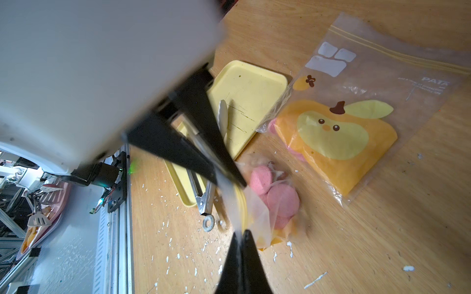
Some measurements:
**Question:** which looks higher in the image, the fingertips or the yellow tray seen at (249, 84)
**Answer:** The yellow tray seen at (249, 84)

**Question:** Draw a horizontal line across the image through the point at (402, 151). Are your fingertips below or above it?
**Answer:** Below

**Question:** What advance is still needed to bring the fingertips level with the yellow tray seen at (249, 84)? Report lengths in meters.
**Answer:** Roughly 0.332 meters

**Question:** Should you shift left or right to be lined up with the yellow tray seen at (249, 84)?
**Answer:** Right

